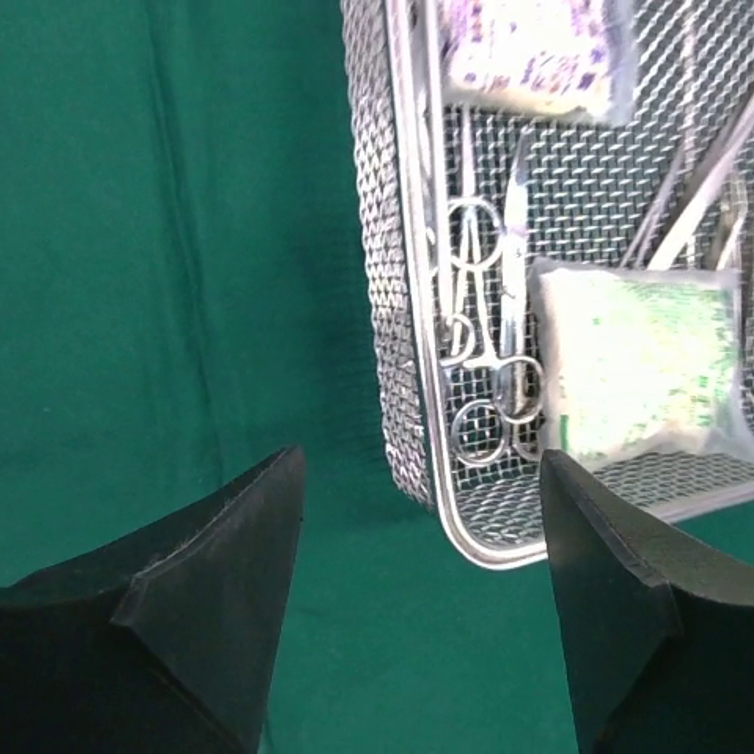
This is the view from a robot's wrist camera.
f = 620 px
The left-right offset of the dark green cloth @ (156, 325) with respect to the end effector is 3.6 in left.
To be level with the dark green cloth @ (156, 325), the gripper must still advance 2.6 in.
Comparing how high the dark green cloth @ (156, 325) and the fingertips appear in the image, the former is higher.
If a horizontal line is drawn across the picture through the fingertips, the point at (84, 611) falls below it.
